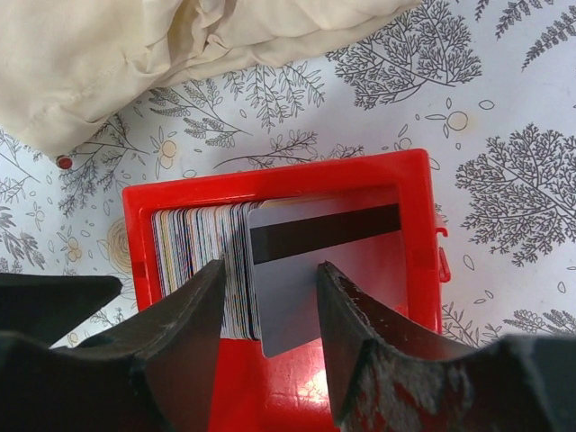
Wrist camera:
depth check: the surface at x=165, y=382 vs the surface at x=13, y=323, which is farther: The surface at x=13, y=323
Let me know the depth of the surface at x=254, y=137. Around 22.2 cm
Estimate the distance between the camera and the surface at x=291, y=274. Around 13.8 cm
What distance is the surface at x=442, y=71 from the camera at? Around 18.9 cm
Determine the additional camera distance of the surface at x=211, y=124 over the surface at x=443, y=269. Around 3.4 cm
